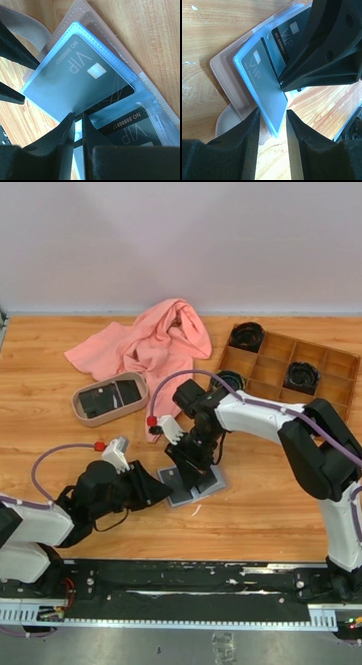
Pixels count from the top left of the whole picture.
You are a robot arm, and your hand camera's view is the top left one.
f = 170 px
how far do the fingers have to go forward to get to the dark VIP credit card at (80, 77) 0.7 centimeters.
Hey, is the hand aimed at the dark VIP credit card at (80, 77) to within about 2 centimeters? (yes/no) No.
